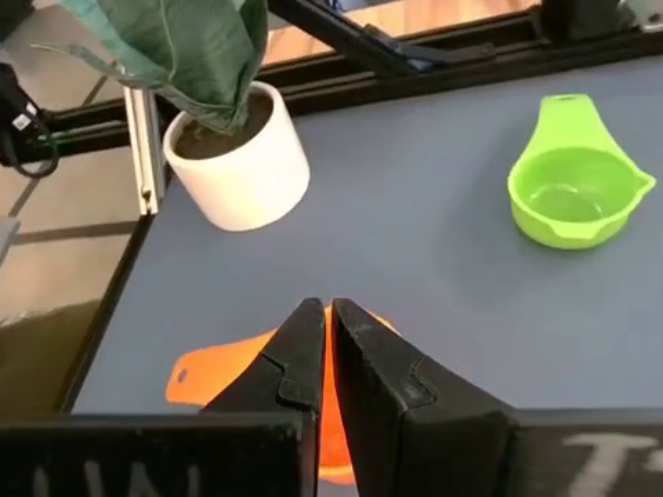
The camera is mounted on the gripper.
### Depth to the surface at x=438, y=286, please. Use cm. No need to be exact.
About 28 cm.

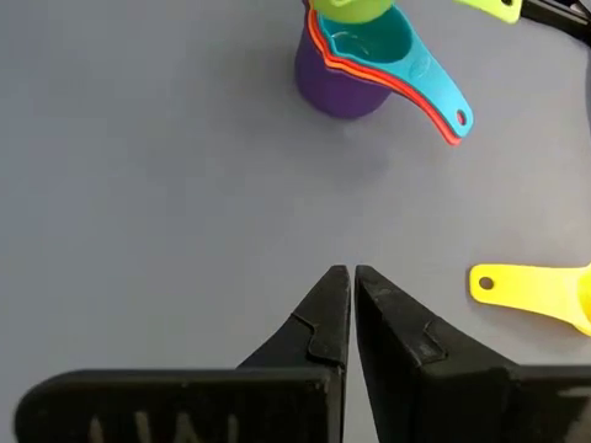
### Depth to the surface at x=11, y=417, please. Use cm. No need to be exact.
About 20 cm.

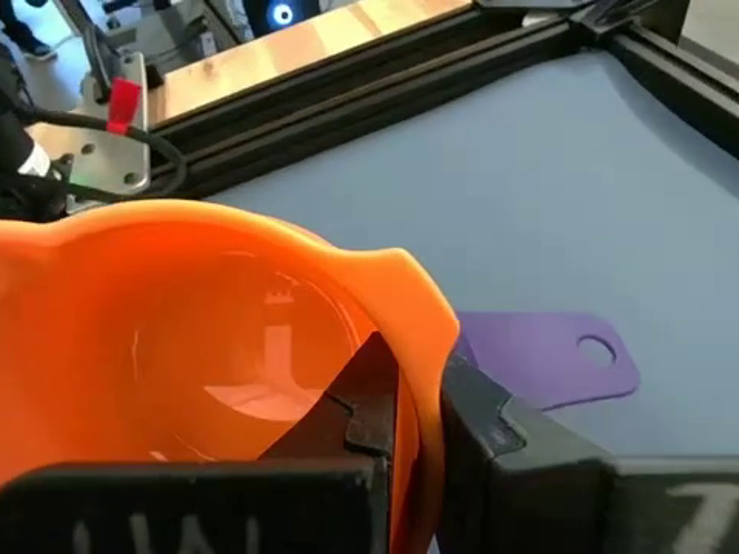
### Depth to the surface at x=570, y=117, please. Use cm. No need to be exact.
About 27 cm.

